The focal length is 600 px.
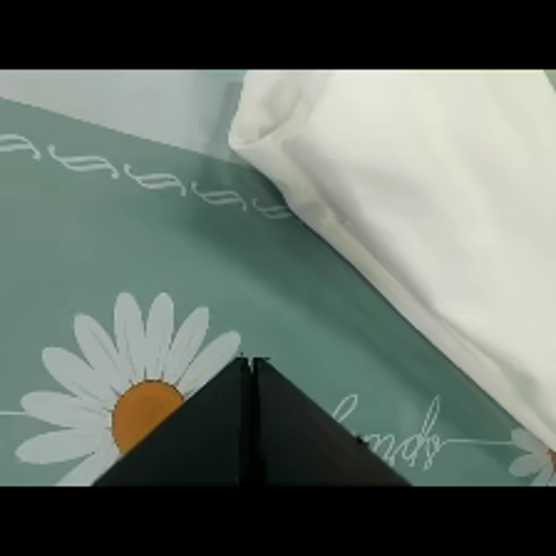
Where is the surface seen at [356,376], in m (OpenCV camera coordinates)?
(0.055, 0.051, 0.341)

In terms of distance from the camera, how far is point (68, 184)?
0.268 m

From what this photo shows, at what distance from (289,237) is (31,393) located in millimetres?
151

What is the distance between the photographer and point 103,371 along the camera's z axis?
27.2 centimetres

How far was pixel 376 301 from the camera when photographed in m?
0.351

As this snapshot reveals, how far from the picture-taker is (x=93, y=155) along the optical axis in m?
0.274

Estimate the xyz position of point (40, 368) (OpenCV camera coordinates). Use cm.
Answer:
(-9.5, 3.5, 25.9)

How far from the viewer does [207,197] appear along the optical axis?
30.1cm

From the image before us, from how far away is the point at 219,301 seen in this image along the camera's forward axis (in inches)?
11.87

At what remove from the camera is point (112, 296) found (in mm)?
276

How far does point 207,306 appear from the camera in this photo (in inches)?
11.73

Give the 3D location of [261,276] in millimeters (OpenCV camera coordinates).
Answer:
(1, -6, 314)

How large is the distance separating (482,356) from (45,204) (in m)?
0.267

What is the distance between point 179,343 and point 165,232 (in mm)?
55

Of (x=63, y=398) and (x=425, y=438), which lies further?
(x=425, y=438)

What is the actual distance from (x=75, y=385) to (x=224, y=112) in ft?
0.504

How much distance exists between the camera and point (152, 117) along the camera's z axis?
28.8 cm

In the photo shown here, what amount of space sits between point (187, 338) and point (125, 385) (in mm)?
37

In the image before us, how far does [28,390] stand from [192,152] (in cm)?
13.6
